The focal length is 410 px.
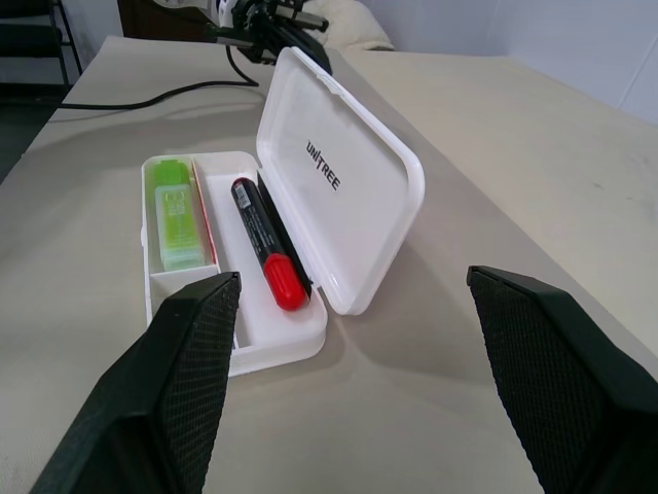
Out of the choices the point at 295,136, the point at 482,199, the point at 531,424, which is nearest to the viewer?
the point at 531,424

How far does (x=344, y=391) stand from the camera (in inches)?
7.90

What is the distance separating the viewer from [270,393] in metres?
0.197

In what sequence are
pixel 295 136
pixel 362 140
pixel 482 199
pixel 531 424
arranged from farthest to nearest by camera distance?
1. pixel 482 199
2. pixel 295 136
3. pixel 362 140
4. pixel 531 424

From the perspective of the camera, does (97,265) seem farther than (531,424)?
Yes

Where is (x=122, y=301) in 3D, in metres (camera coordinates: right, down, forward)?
(-0.116, 0.032, 0.234)

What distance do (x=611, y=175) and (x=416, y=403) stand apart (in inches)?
15.28

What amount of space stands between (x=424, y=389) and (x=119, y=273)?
0.190 metres

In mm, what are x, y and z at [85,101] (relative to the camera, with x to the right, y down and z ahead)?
(-248, -152, 420)

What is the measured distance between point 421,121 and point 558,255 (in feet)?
0.806

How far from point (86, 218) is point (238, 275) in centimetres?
23.0

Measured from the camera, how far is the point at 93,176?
0.319 m

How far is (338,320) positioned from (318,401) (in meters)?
0.055

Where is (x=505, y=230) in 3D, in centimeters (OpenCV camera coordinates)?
(14.9, -1.4, 33.0)

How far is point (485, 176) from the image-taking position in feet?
1.311

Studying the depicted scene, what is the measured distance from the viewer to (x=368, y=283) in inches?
7.78

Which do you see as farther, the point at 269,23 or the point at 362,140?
the point at 269,23

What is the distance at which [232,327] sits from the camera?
0.318 feet

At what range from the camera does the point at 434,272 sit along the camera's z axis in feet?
0.911

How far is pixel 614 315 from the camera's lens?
265 millimetres

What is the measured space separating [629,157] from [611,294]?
0.288 m

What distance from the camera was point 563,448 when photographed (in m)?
0.064

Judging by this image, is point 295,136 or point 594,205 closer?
point 295,136
